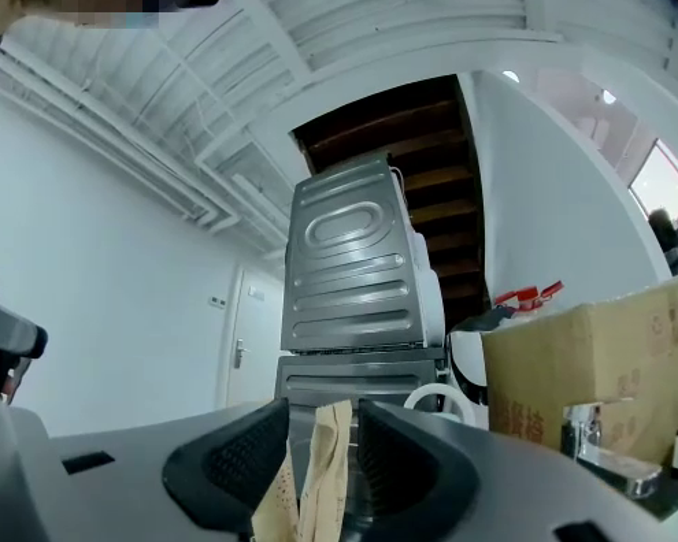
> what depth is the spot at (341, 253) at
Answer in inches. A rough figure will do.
28 inches.
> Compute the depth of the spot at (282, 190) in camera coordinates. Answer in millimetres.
2051 millimetres.
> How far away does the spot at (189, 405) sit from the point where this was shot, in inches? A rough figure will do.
53 inches.
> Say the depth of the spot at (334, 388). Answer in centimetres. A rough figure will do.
53 centimetres.
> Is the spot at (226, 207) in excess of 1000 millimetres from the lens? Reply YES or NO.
YES.
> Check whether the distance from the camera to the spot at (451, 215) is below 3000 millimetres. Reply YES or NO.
YES.
